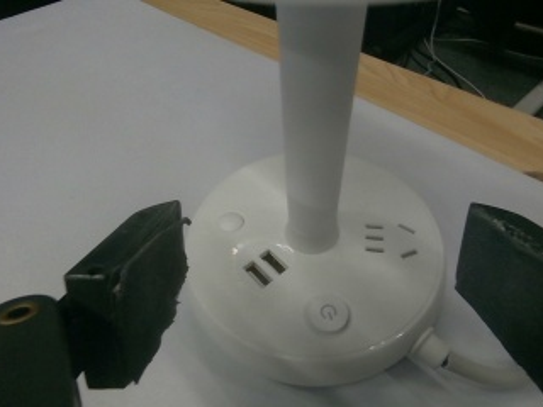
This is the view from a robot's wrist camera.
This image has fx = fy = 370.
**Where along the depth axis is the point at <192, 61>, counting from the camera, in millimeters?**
The point at <192, 61> sits about 342 millimeters away.

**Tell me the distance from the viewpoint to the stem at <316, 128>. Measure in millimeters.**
It's 114 millimeters away.

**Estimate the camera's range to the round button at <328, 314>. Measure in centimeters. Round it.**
I'd estimate 14 centimeters.

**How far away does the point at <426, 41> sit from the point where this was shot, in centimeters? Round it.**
Looks like 156 centimeters.

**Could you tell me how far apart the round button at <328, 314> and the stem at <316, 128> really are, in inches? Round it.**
It comes to 3 inches.

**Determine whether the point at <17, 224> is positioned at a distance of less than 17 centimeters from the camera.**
no

